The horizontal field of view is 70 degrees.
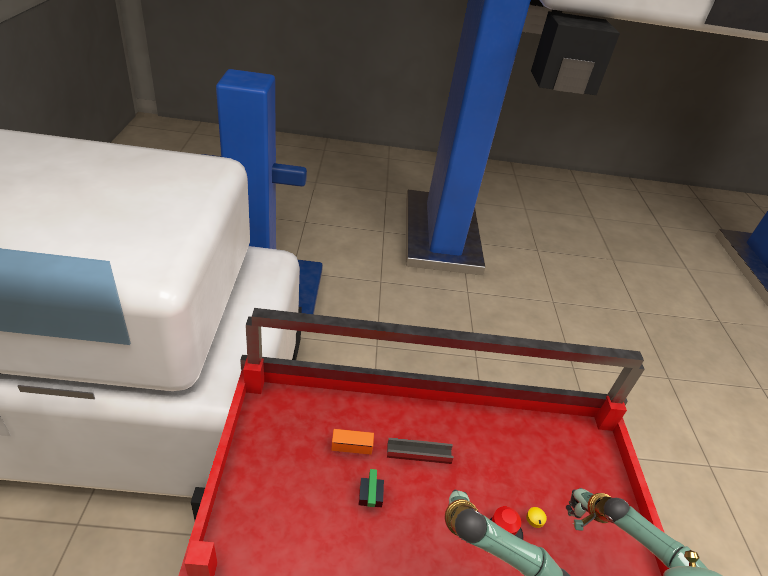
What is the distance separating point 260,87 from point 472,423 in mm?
1789

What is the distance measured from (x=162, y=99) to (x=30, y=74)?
1619 mm

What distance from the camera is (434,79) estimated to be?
4849 millimetres

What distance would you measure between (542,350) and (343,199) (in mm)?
2978

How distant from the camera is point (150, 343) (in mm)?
1722

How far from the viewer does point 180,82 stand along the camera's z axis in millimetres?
4944

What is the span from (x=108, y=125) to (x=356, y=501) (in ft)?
13.87

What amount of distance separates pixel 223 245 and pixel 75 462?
101.6 cm

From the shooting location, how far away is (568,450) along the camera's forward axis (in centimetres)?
185.8

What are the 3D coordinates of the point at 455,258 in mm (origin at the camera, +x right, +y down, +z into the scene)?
(508, -210, 3878)

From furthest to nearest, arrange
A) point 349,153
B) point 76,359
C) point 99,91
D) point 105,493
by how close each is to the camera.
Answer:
point 349,153
point 99,91
point 105,493
point 76,359

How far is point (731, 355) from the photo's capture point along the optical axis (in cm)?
357.5

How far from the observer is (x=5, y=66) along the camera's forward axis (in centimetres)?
325.1

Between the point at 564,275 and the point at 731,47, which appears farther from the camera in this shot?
the point at 731,47

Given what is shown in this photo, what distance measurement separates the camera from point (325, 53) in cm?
473.7

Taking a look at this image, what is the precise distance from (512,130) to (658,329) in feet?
7.77

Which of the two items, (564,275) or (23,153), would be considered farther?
(564,275)

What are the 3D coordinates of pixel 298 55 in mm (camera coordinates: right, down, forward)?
(-745, -2026, 4756)

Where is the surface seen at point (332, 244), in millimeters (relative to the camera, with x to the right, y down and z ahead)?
(-373, -315, 3958)

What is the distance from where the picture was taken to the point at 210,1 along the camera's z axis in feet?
14.77

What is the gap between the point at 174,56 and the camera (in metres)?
4.80

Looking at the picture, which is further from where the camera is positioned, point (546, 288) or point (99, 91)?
point (99, 91)

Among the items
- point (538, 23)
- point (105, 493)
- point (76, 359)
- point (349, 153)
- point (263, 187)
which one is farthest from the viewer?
point (349, 153)
